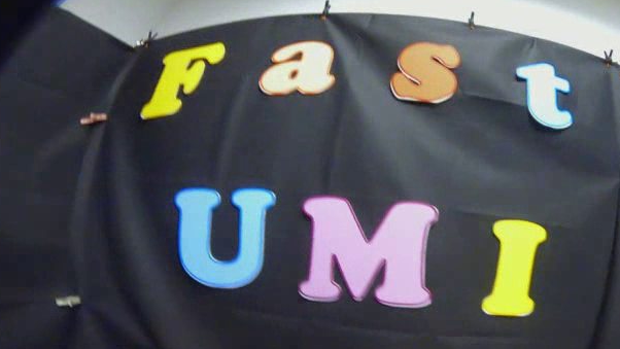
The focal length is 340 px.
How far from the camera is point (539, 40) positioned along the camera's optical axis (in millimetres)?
931

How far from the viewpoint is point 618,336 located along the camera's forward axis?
58.3 centimetres

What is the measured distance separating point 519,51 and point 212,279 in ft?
4.20

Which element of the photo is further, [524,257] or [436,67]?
[436,67]

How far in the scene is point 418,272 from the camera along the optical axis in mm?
831

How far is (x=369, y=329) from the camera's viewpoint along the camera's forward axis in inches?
32.37

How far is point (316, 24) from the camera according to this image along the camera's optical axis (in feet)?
3.67

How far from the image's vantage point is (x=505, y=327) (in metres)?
0.74

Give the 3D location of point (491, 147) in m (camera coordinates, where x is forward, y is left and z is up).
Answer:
(0.875, -0.506, 0.110)

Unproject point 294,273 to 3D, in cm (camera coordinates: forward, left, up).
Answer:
(90.6, 5.3, -30.5)

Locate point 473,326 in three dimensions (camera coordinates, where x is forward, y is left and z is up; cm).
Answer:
(76.0, -43.7, -48.1)

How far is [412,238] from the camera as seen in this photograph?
2.813 feet

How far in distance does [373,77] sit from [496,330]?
94.5 centimetres

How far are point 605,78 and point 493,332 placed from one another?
112.1 cm

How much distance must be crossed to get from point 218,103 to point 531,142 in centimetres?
100.1

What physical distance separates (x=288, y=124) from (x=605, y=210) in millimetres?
1032

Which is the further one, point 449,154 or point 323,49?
point 323,49

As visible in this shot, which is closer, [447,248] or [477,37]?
[447,248]

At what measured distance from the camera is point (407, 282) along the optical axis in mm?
832

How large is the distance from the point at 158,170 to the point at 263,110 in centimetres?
42.3

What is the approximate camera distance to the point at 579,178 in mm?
795
